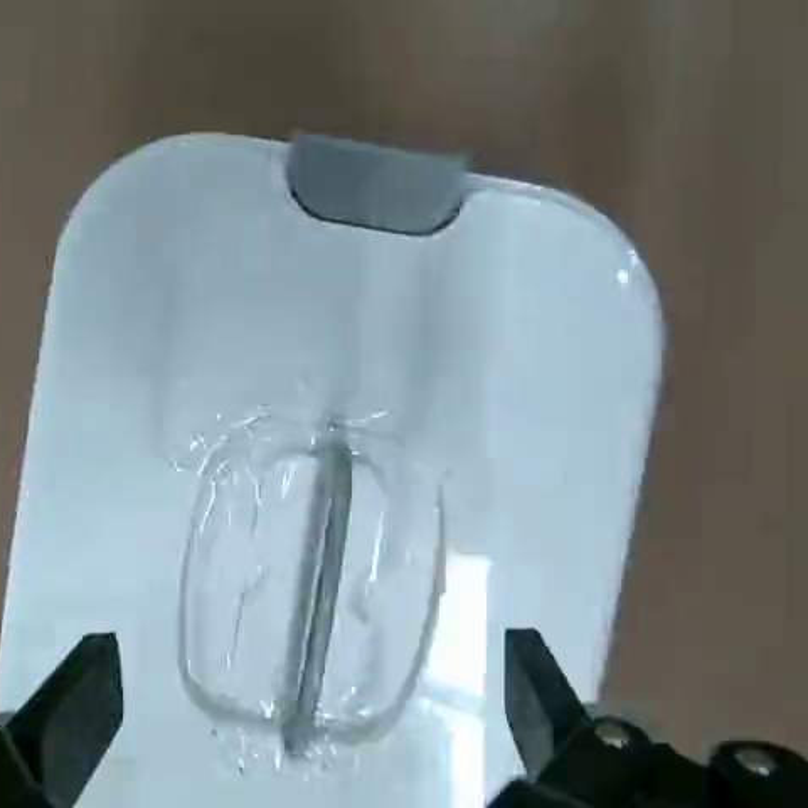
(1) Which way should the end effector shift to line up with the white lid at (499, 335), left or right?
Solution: right
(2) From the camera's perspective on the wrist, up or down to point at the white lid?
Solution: up
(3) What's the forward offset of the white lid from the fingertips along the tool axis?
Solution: 102 millimetres
